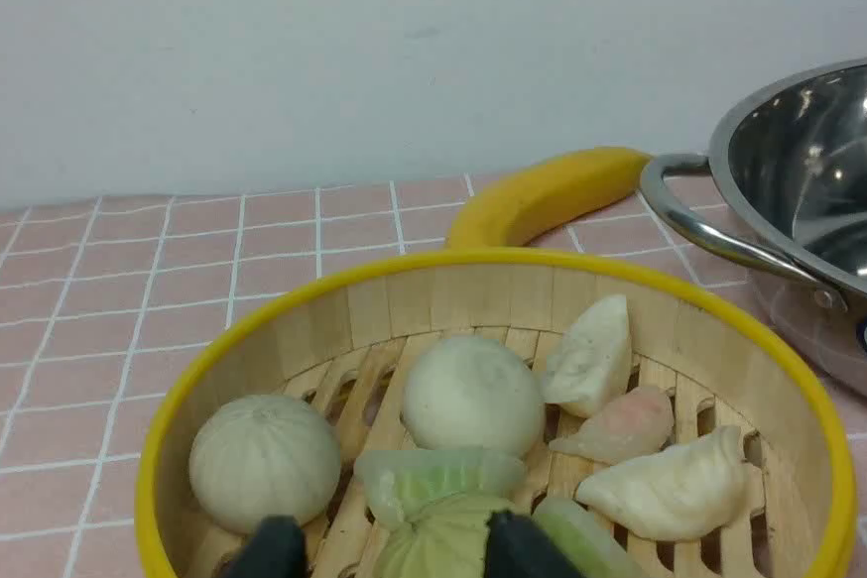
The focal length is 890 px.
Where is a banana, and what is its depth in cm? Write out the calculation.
Position in the image: (572, 184)
Opposite edges: (531, 165), (559, 225)
Apparent size = sqrt((559 - 531)^2 + (225 - 165)^2) = 66 px
True size: about 3.7 cm
Distance = focal length * true size / apparent size = 890 * 3.7 / 66 = 49.9 cm
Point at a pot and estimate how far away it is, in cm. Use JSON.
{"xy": [854, 162], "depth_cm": 45.2}
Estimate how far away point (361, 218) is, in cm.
53.0
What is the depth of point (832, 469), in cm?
26.5
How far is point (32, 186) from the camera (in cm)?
58.0
